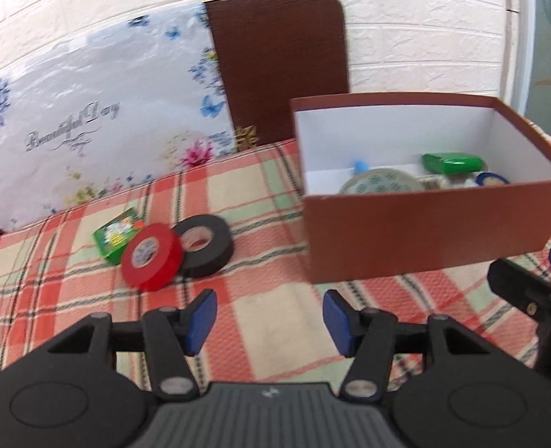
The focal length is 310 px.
From this vantage point, how far off is the red tape roll near (152, 256)? -> 28.1 centimeters
Which one is closer to the lens, the brown box near (436, 235) or the plaid tablecloth near (268, 256), in this image? -> The brown box
how far away is the surface at (395, 36) from the camera in this shot -> 45.1 centimeters
Which of the surface at (242, 67) and the surface at (344, 405) is at the front, depth-wise? -> The surface at (344, 405)
If you measured straight from the brown box near (436, 235) to the red tape roll near (152, 256) with a ruler, what would you get? -> 25.3 centimeters
From the camera's viewpoint, is the surface at (206, 123) closer in than the surface at (423, 156)? Answer yes or no. -> No
